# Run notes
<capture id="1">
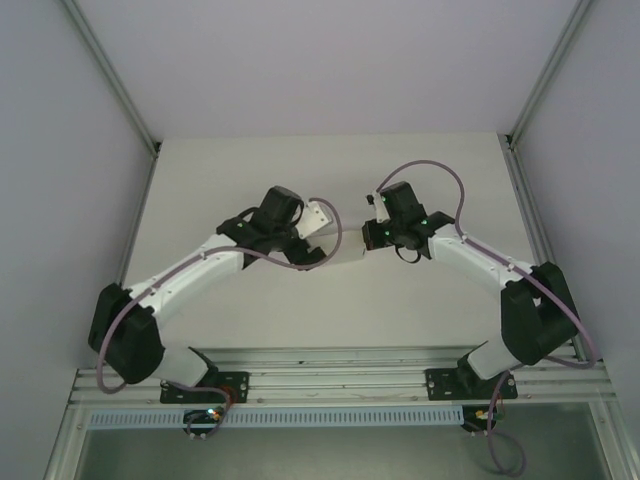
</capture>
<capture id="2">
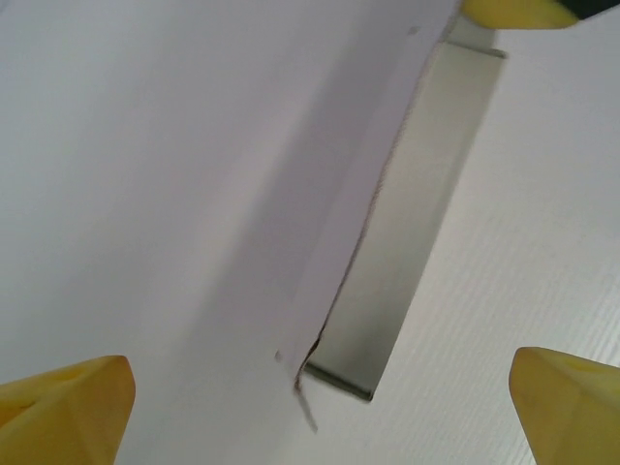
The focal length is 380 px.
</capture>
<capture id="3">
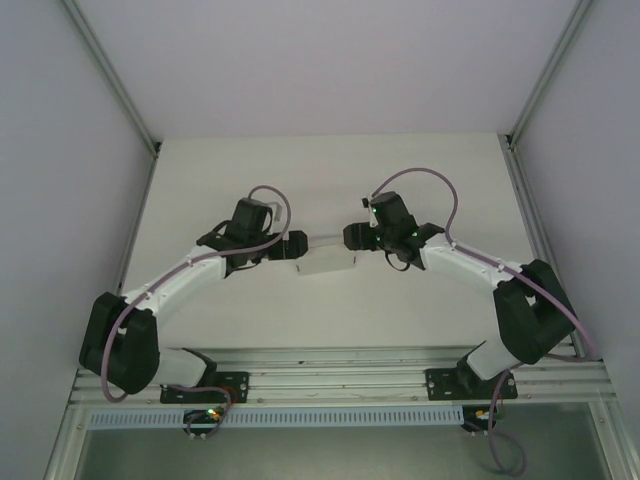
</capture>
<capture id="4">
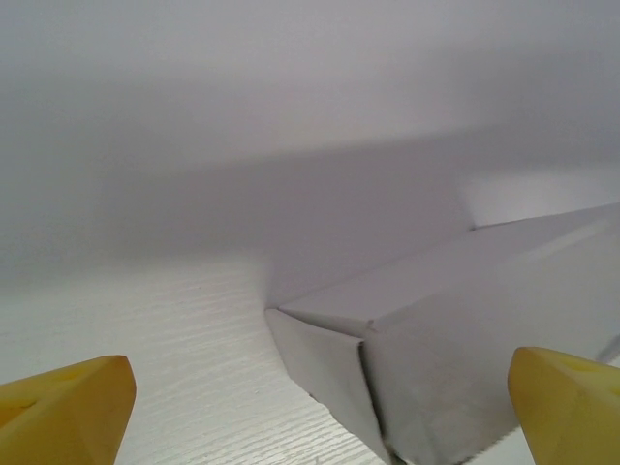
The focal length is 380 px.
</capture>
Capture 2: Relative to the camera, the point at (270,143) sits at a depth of 11.1 inches.
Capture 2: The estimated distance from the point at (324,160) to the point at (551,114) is 6.0 inches.
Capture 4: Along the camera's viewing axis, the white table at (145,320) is 6.9 inches out.
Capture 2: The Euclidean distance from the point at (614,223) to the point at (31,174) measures 17.0 inches.
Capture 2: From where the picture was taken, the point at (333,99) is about 11.0 inches away.
